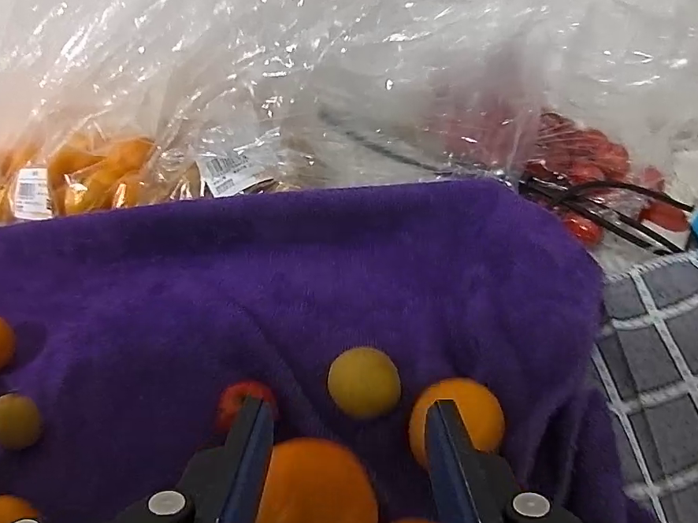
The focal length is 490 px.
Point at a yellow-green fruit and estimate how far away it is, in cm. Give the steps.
Position in the image: (363, 383)
Edge pixels: (352, 348), (375, 417)
Apparent span = sqrt((375 - 352)^2 + (417 - 348)^2) = 73 px
Physical span ≈ 2.7 cm
Distance from the camera = focal length * physical span / apparent span = 490 * 2.7 / 73 = 18.1 cm
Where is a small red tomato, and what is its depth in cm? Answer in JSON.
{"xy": [656, 213], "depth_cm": 24.7}
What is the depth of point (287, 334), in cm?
21.1
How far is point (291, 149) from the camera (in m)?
0.248
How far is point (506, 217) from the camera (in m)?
0.212
